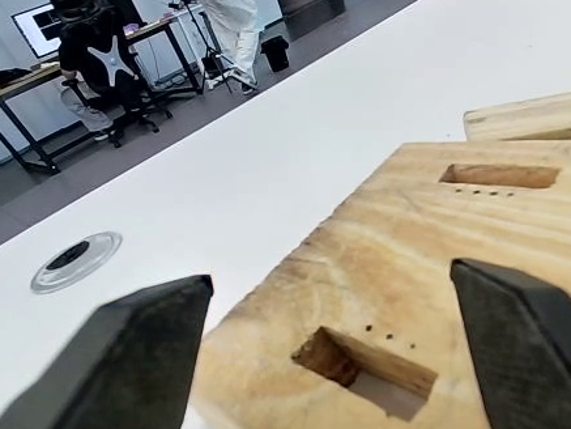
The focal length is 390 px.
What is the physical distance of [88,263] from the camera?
0.893 ft

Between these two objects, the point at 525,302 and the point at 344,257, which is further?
the point at 344,257

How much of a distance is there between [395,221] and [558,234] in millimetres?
49

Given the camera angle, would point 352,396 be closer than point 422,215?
Yes

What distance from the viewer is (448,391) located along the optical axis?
0.267 ft

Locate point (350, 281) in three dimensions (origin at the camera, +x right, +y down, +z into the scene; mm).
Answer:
(20, 21, 120)

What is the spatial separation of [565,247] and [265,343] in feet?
0.284

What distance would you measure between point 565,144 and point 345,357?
0.110 meters

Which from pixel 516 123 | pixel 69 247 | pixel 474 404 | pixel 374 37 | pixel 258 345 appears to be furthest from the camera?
pixel 374 37

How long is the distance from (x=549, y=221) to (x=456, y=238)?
26 mm

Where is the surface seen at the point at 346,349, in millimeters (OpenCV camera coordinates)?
(18, 39, 108)

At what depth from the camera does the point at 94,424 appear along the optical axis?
0.173 feet

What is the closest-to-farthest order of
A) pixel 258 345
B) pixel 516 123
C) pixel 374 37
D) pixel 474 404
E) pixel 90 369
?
pixel 90 369, pixel 474 404, pixel 258 345, pixel 516 123, pixel 374 37

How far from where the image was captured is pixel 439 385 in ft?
0.272

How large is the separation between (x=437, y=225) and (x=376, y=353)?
51mm

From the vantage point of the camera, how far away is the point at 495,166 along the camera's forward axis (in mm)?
146

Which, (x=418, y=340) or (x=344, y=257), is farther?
(x=344, y=257)

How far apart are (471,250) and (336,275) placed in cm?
4.1

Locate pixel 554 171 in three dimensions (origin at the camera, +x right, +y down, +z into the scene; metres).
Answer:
(0.091, -0.014, 0.133)

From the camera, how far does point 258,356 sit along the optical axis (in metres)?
0.108

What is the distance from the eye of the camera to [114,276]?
249 millimetres

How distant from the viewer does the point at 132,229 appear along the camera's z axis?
29.4cm

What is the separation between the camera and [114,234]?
0.968 feet
